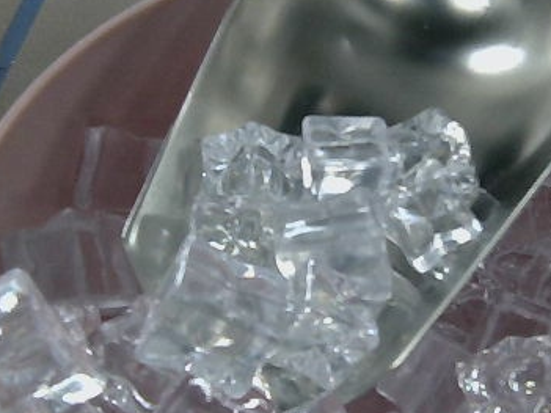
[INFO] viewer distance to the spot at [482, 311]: 7.9 in
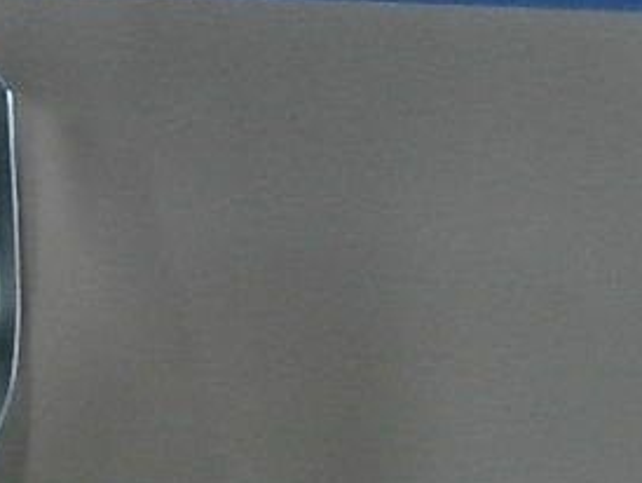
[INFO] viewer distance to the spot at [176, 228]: 13.4 in
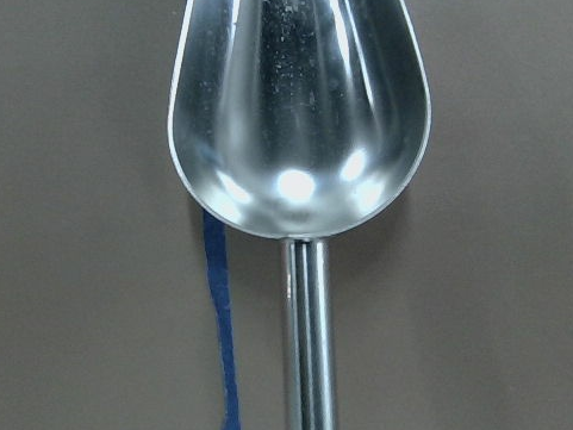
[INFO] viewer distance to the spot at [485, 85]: 9.4 in
